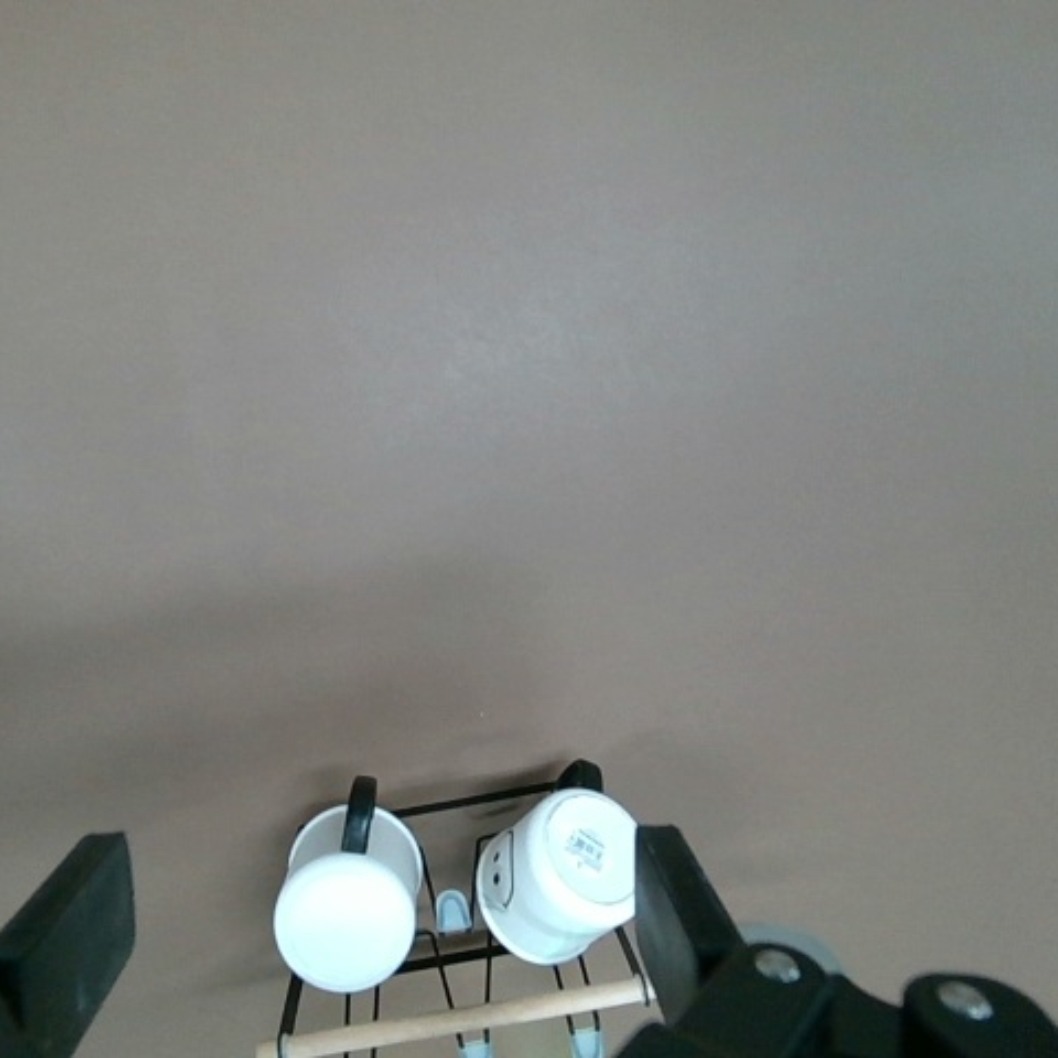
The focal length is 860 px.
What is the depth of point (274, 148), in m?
0.602
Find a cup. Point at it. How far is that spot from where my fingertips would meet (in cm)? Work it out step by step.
Where the fingertips would meet: at (385, 843), depth ≈ 16.4 cm
Cup: at (344, 909), depth ≈ 52.1 cm
Ahead = object depth − fingertip depth = 52.1 − 16.4 = 35.7 cm
Right of the fingertips ≈ -4.9 cm
Down from the fingertips ≈ 17.1 cm
Total distance = √(ahead² + right² + down²) = √(35.7² + (-4.9)² + 17.1²) = 39.9 cm
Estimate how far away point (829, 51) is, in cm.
60.5
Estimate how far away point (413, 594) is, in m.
0.643
